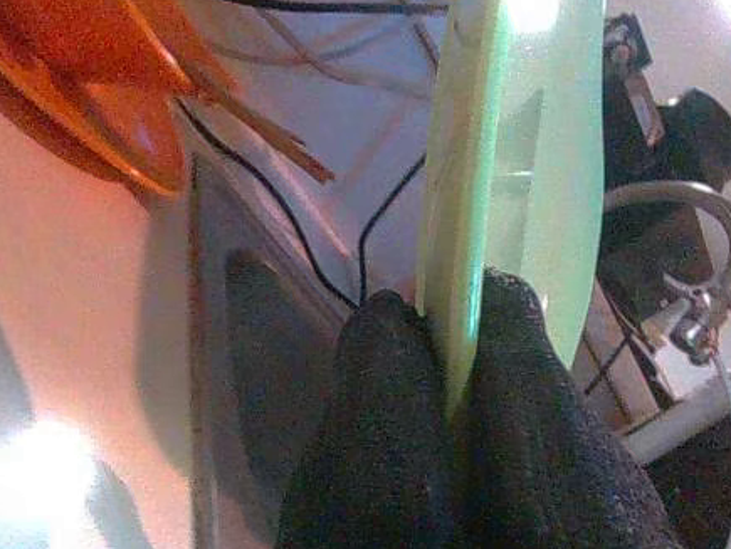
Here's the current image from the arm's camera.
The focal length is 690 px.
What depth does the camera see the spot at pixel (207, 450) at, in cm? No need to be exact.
26 cm
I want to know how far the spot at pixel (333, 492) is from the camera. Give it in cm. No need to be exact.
6 cm
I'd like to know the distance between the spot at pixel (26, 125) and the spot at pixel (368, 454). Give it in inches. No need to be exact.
10 in
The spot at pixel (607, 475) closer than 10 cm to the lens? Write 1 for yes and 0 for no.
1
